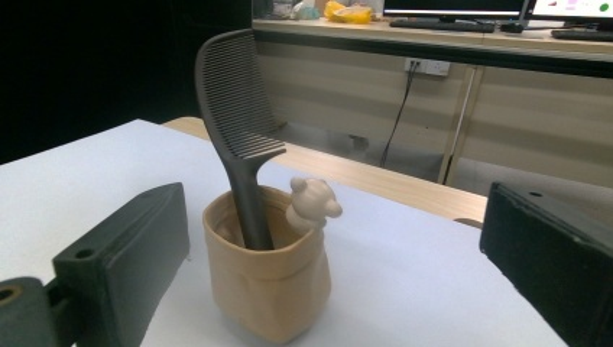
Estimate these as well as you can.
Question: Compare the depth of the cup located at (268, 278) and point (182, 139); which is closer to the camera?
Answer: I'd say the cup located at (268, 278).

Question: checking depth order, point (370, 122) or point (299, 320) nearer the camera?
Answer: Pretty sure it's point (299, 320).

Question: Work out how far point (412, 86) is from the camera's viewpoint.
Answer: The camera is 1.359 meters from point (412, 86).

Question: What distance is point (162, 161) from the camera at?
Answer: 0.425 meters, roughly.

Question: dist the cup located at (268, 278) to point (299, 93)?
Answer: Around 1.578 meters.

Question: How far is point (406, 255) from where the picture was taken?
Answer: I'd say 0.277 meters.

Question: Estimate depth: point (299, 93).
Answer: It's about 1.680 meters away.

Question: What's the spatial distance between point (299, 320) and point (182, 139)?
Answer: roughly 0.372 meters

